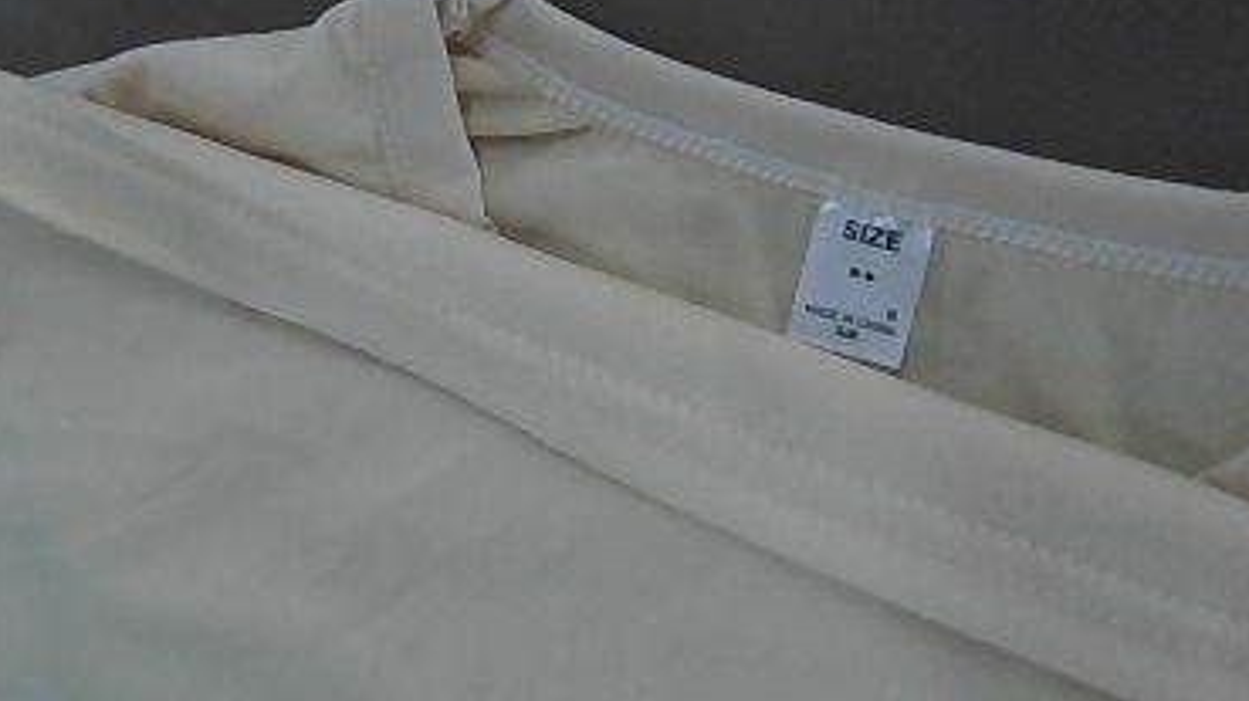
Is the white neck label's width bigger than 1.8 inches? no
